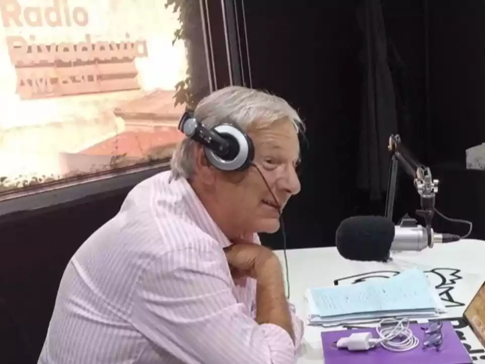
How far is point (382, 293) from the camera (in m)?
1.537
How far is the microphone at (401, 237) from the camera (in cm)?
167.0
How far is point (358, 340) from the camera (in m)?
1.267
